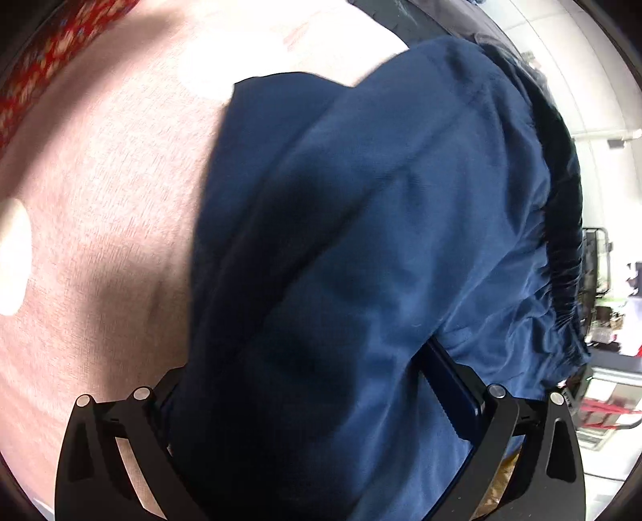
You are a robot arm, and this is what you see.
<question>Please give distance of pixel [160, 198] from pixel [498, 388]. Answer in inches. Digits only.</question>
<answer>5.9</answer>
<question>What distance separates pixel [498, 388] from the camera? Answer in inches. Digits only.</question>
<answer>2.4</answer>
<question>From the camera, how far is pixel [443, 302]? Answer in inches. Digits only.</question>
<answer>3.7</answer>
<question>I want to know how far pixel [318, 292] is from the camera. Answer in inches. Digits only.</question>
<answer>3.0</answer>
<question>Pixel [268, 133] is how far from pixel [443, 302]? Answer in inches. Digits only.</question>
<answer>4.0</answer>
